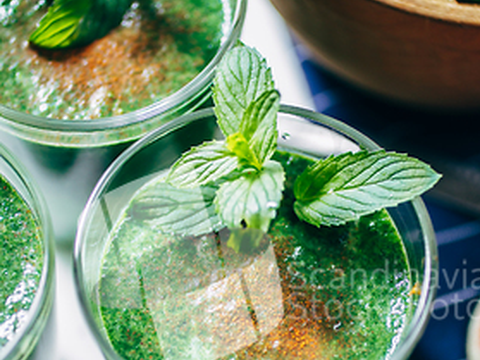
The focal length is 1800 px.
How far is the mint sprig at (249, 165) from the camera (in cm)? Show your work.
Edge pixels: (227, 52), (430, 189)
True size ≈ 5.9 cm
Size in the image = √((430 − 227)² + (189 − 52)²) = 245 px
Depth = focal length × true size / size in the image = 1800 × 5.9 / 245 = 43.3 cm
